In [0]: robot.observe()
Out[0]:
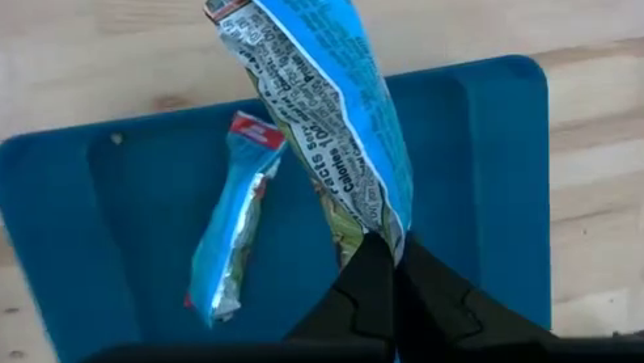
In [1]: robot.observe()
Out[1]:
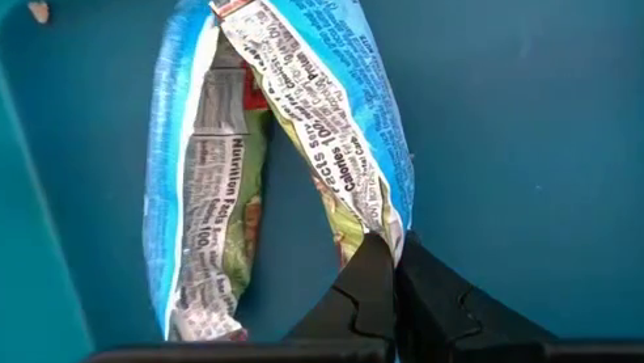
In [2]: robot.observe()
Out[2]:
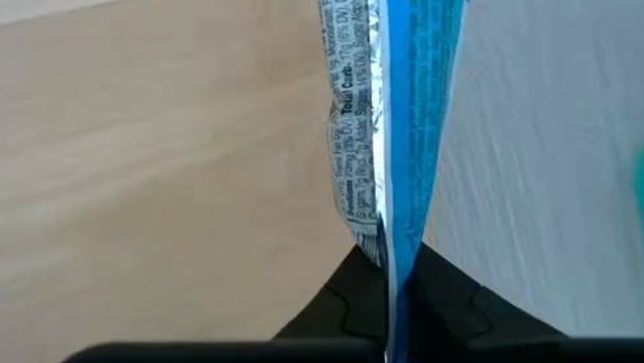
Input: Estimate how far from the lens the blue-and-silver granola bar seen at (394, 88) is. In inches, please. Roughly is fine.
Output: 3
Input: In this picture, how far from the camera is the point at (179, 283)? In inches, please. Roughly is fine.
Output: 7
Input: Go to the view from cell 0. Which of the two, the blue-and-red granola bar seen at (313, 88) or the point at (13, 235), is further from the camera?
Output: point at (13, 235)
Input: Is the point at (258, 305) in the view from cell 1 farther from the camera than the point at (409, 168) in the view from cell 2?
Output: yes
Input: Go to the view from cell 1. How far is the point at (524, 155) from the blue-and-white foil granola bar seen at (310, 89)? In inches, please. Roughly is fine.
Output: 3
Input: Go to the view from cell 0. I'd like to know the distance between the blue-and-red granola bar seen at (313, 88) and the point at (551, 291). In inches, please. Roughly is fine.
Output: 12
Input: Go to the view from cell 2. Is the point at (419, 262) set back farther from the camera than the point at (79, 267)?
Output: no
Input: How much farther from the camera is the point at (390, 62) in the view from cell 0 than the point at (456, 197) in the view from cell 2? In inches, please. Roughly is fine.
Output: 2
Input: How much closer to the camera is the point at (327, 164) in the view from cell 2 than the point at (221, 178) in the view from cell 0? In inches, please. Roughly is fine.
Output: 3
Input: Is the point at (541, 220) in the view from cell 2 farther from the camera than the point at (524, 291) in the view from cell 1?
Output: yes
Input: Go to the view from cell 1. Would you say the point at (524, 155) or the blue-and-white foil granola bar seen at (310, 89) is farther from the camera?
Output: point at (524, 155)
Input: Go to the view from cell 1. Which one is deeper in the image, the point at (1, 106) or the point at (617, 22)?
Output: point at (1, 106)
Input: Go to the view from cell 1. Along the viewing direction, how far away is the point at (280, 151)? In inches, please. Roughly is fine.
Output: 6
